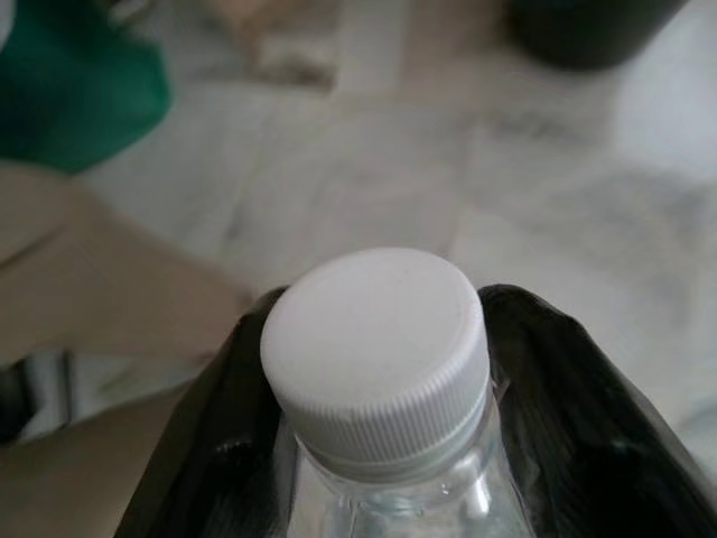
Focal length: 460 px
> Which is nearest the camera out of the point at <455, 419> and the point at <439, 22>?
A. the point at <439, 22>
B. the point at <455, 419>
B.
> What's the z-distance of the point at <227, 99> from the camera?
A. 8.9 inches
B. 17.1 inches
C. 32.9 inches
C.
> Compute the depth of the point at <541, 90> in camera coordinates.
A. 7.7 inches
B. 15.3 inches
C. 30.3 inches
C.
